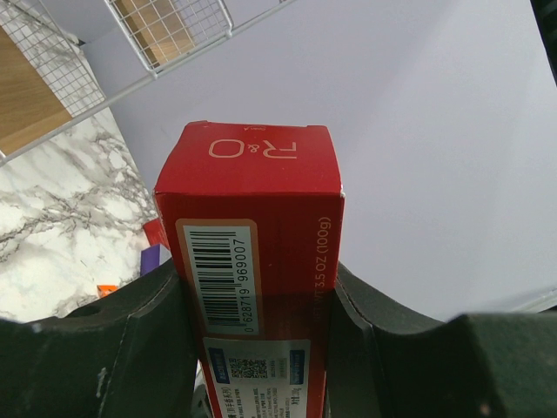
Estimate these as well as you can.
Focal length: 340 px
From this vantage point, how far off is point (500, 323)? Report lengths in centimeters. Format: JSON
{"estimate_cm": 3.5}
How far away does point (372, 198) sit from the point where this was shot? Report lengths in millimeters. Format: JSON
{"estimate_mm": 762}
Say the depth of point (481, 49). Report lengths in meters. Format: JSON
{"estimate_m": 0.720}
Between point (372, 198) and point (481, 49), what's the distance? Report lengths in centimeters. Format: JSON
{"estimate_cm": 39.1}
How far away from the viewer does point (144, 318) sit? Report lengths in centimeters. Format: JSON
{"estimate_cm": 7.4}
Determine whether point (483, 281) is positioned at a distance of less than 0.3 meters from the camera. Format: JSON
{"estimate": false}
